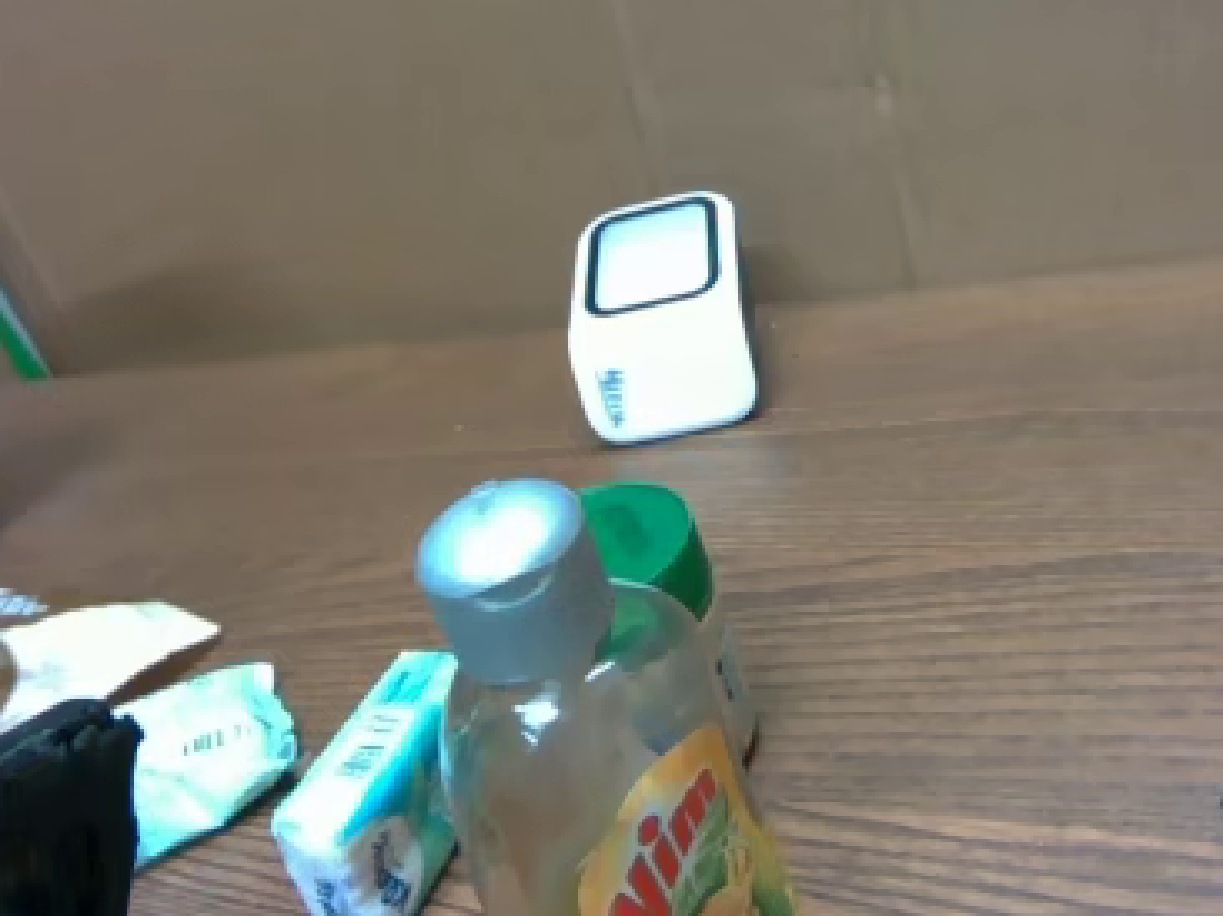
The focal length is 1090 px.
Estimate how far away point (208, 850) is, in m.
0.370
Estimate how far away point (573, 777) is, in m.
0.191
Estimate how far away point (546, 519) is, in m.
0.188
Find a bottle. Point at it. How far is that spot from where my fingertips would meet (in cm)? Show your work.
Where the fingertips would meet: pixel (710, 760), depth ≈ 9.5 cm
Bottle: pixel (629, 874), depth ≈ 19.8 cm
Forward = object depth - fingertip depth = 19.8 - 9.5 = 10.3 cm
Right of the fingertips ≈ -1.5 cm
Down from the fingertips ≈ 5.9 cm
Straight-line distance = √(forward² + right² + down²) = √(10.3² + (-1.5)² + 5.9²) = 12.0 cm
